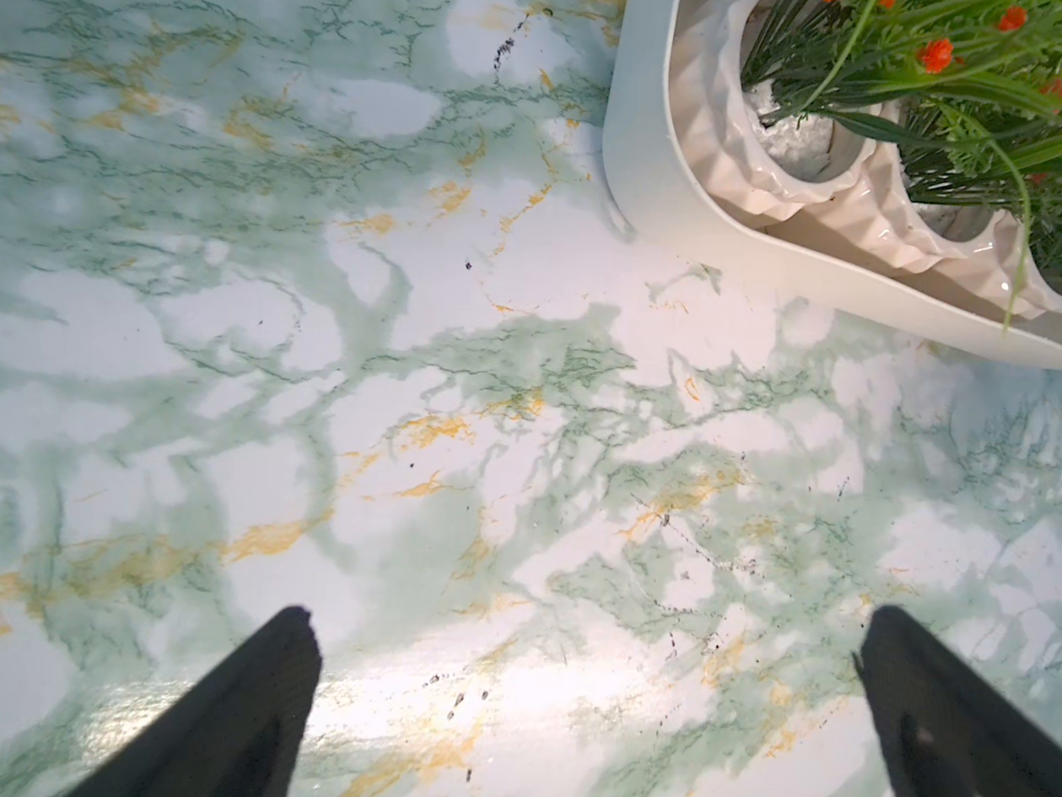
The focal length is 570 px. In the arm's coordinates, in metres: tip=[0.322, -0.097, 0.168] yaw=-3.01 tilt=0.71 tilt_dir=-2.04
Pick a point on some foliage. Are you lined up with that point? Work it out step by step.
Foliage: at (1014, 59)
Where the gripper would land, going straight down: (417, 483)
Error right in the image: about 0.132 m
Error up in the image: about 0.124 m
Image right, in the arm's axes = (cos(yaw), sin(yaw)) = (cos(-3.01), sin(-3.01)) = (-0.991, -0.131)
Image up, in the arm's axes = (-sin(yaw), cos(yaw)) = (0.131, -0.991)
Move = error right * image right + error up * image up = 0.132 * (-0.991, -0.131) + 0.124 * (0.131, -0.991) = (-0.115, -0.140) m
Goal = tip + move = (0.322, -0.097) + (-0.115, -0.140) = (0.207, -0.237) m
Length of the move = sqrt((-0.115)^2 + (-0.140)^2) = 0.181 m
Lined up (within 0.02 m)? 0.181 >= 0.02, so no
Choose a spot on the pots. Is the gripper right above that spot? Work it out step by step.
Pots: at (725, 111)
Where the gripper would land, going straight down: (417, 483)
Error right in the image: about 0.090 m
Error up in the image: about 0.130 m
Image right, in the arm's axes = (cos(yaw), sin(yaw)) = (cos(-3.01), sin(-3.01)) = (-0.991, -0.131)
Image up, in the arm's axes = (-sin(yaw), cos(yaw)) = (0.131, -0.991)
Move = error right * image right + error up * image up = 0.090 * (-0.991, -0.131) + 0.130 * (0.131, -0.991) = (-0.072, -0.141) m
Goal = tip + move = (0.322, -0.097) + (-0.072, -0.141) = (0.250, -0.238) m
Length of the move = sqrt((-0.072)^2 + (-0.141)^2) = 0.158 m
Lined up (within 0.02 m)? 0.158 >= 0.02, so no
